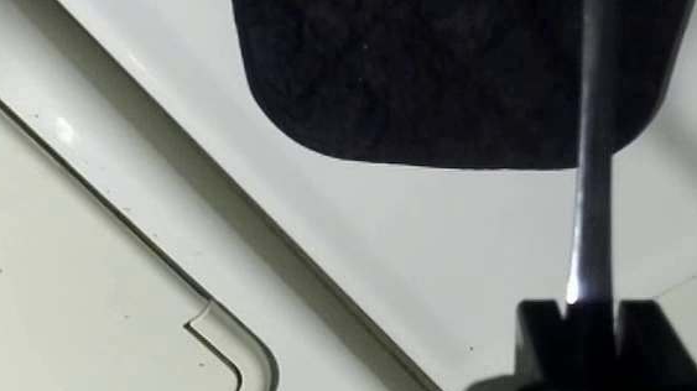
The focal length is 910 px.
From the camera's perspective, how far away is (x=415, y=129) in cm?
33.7

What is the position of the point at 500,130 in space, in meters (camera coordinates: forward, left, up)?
(0.337, -0.057, 0.024)

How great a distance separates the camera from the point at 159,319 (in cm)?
38.5

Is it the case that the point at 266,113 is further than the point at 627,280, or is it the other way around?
the point at 627,280

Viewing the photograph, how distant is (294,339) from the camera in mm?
402

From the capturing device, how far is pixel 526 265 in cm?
38.3

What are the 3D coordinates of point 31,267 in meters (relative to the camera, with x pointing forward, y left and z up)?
(0.370, 0.124, -0.029)

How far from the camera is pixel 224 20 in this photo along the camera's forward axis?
1.065ft

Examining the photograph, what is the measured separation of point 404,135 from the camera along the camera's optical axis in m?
0.338

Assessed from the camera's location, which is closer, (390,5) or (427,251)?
(390,5)

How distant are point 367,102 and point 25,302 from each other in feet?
0.539

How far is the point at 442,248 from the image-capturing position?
1.242 ft

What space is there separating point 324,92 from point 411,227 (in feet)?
0.243

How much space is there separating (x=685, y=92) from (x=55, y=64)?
0.230m

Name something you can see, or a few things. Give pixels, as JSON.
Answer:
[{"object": "silver spoon", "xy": [598, 48]}]

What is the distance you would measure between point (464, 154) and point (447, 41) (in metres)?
0.046

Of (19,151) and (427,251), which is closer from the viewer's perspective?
(19,151)

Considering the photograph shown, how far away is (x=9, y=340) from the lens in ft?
1.273
